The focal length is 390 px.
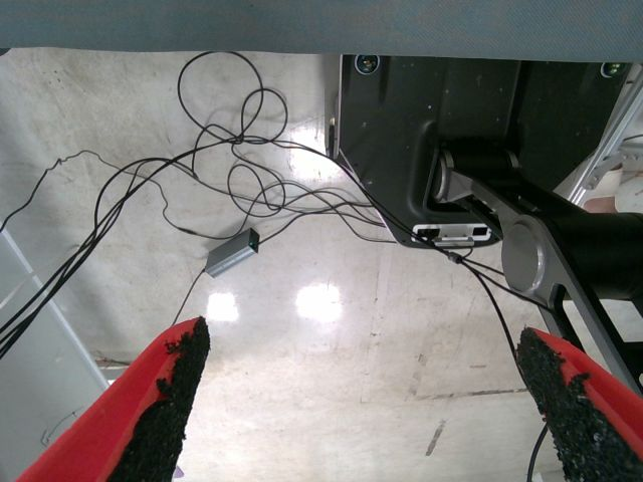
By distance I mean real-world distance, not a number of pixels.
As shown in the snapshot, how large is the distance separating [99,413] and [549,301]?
0.531 metres

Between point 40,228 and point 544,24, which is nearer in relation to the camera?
point 544,24

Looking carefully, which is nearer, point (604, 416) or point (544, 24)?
point (604, 416)

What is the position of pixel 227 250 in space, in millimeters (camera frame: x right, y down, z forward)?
(-359, 21, 1396)

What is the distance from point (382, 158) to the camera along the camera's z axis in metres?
0.905

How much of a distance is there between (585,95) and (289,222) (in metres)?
0.935

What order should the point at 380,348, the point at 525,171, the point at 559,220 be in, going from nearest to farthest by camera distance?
the point at 559,220, the point at 525,171, the point at 380,348

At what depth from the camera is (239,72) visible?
104.8cm

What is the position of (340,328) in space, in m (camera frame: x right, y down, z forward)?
(0.056, 0.401, 1.867)

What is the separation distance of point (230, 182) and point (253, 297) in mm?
589

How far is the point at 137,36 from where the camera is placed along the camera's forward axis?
0.603 ft

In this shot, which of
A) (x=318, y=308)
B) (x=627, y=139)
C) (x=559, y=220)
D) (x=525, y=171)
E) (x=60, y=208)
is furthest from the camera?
(x=318, y=308)

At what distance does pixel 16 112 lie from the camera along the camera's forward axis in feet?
3.551

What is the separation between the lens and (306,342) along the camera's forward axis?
1.932 m

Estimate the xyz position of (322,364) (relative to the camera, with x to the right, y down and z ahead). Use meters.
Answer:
(-0.033, 0.633, 2.073)

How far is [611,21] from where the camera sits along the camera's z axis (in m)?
0.195

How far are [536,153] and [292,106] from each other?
2.143 feet

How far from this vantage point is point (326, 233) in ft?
4.783

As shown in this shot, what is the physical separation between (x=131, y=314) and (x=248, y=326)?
51.7 cm

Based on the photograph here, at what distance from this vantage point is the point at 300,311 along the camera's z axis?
69.50 inches

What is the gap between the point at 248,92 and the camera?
1.087 metres

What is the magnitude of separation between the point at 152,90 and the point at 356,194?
69.1cm

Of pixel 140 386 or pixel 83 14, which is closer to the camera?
pixel 140 386
